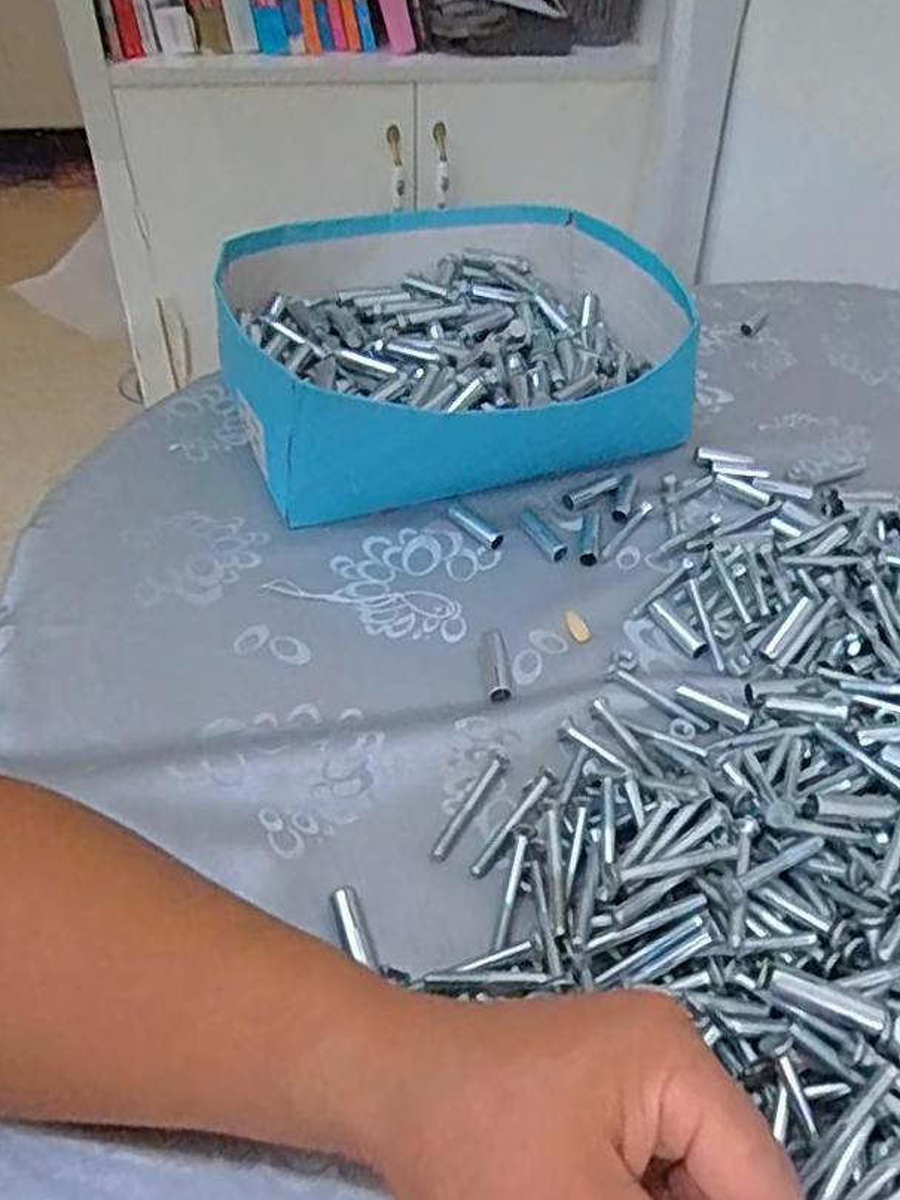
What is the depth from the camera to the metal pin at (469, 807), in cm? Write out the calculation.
Edge pixels: (504, 755), (434, 862)
Physical size across the view: about 5.7 cm
Apparent size = sqrt((504 - 434)^2 + (862 - 755)^2) = 128 px
Focal length: about 880 px
Depth = focal length * physical size / apparent size = 880 * 5.7 / 128 = 39.2 cm
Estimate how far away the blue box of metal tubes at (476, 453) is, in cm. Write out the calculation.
Edge pixels: (227, 390), (692, 299)
Physical size across the view: about 32.6 cm
Apparent size = sqrt((692 - 227)^2 + (390 - 299)^2) = 474 px
Depth = focal length * physical size / apparent size = 880 * 32.6 / 474 = 60.5 cm
